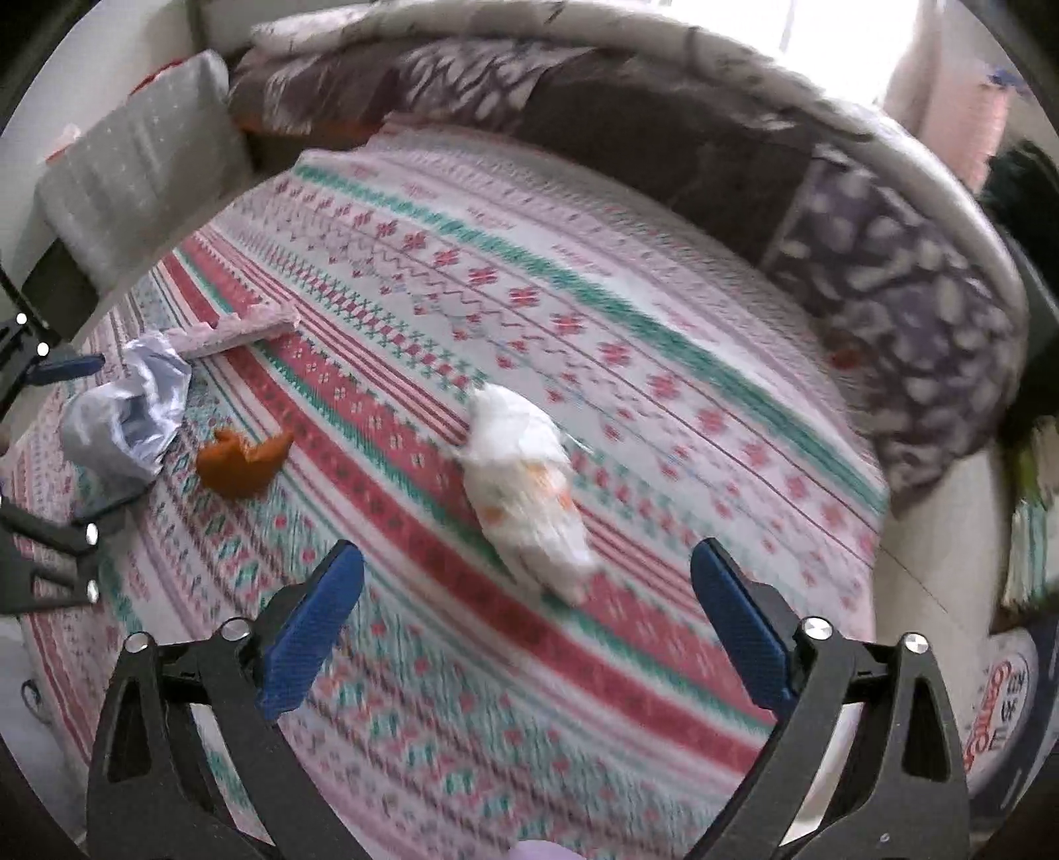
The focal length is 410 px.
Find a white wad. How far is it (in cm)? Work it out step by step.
Pixel: (523, 483)
Edge pixels: (474, 511), (570, 481)
Size in the image = sqrt((570 - 474)^2 + (511 - 481)^2) = 101 px
Physical size ≈ 3.6 cm
Distance from the camera = focal length * physical size / size in the image = 410 * 3.6 / 101 = 14.6 cm
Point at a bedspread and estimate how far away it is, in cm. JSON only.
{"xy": [662, 364], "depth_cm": 19.4}
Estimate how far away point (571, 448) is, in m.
0.173
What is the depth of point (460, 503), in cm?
16.3
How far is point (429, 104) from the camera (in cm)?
35.4
